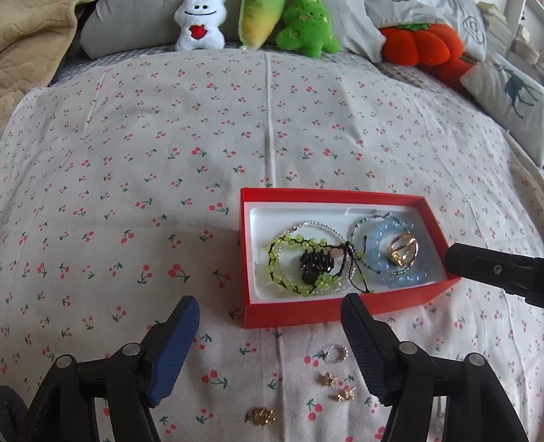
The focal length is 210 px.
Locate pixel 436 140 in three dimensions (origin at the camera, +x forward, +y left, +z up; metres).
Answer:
(0.378, -0.311, 0.168)

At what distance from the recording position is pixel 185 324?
0.094 m

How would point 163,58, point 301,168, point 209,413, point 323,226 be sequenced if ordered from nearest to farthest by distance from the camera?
1. point 209,413
2. point 323,226
3. point 301,168
4. point 163,58

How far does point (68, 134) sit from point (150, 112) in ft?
0.565

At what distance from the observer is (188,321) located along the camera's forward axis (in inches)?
3.83

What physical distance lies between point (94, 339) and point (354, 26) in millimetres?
860

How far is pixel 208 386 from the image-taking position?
15.1 cm

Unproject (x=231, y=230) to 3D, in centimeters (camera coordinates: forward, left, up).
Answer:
(22.9, 3.8, -0.2)

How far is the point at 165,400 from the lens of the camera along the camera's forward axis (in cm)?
14.0

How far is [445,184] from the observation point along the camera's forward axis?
30.9 centimetres

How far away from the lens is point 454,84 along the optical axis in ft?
1.884

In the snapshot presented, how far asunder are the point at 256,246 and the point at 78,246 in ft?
0.593

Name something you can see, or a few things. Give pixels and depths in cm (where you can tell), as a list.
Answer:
- red box (340, 310)
- cherry-print sheet (169, 136): 29.1 cm
- gold ring (403, 251)
- blue bead bracelet (387, 265)
- green bead bracelet (289, 265)
- small silver hoop (336, 354)

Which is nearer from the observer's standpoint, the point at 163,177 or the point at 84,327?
the point at 84,327

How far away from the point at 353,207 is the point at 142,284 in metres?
0.193

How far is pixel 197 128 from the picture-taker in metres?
0.305

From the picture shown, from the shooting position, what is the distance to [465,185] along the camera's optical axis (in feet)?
1.066

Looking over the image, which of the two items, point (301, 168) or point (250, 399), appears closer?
point (250, 399)
